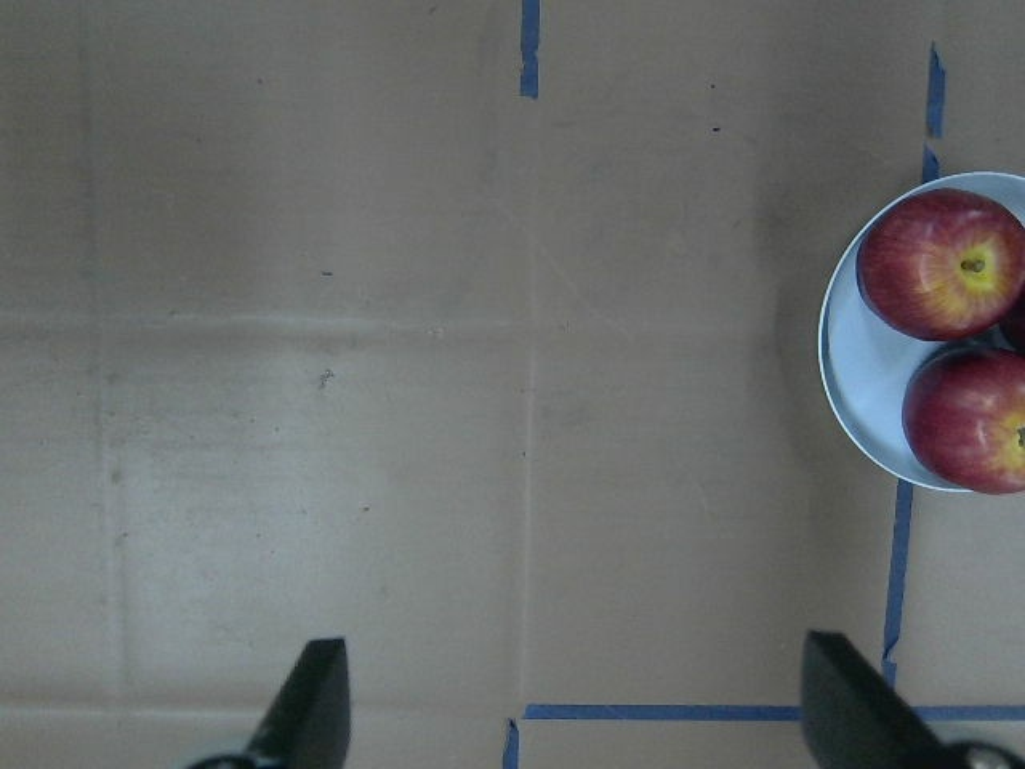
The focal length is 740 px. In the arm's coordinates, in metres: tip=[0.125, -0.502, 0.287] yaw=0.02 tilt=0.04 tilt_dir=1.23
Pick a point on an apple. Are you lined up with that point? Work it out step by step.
Apple: pixel (940, 263)
Going straight down, the gripper lands at: (531, 456)
Offset right in the picture: about 0.204 m
Offset up in the picture: about 0.104 m
Picture right, in the arm's axes = (cos(yaw), sin(yaw)) = (cos(0.02), sin(0.02)) = (1.000, 0.020)
Picture up, in the arm's axes = (-sin(yaw), cos(yaw)) = (-0.020, 1.000)
Move = offset right * picture right + offset up * picture up = 0.204 * (1.000, 0.020) + 0.104 * (-0.020, 1.000) = (0.202, 0.108) m
New position = tip + move = (0.125, -0.502) + (0.202, 0.108) = (0.327, -0.394) m
Distance to move = sqrt(0.202^2 + 0.108^2) = 0.229 m
Lined up (within 0.02 m)? 0.229 >= 0.02, so no
